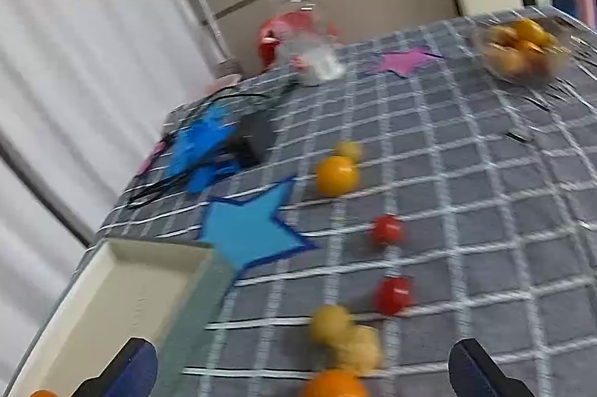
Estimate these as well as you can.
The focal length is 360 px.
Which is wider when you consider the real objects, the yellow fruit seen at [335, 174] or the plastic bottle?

The plastic bottle

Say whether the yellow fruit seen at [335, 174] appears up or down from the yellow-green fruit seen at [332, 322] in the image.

Up

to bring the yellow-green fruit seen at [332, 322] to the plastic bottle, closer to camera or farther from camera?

Farther

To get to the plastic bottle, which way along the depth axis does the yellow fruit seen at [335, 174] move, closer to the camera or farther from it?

Farther

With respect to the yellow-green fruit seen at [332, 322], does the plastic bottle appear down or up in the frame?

Up

